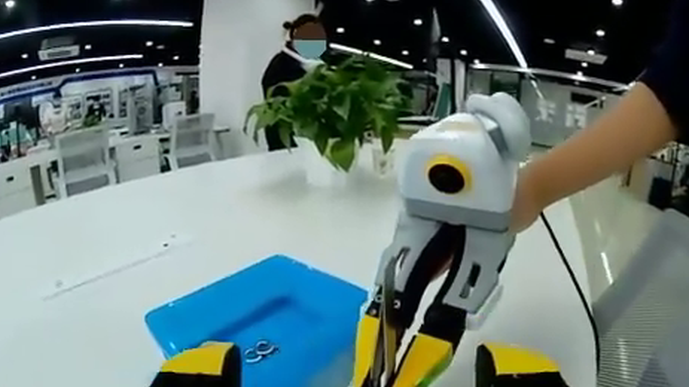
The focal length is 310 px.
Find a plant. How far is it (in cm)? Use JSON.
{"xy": [347, 101], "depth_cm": 63.8}
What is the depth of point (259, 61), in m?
3.009
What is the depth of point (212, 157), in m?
2.726
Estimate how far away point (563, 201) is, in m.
0.755
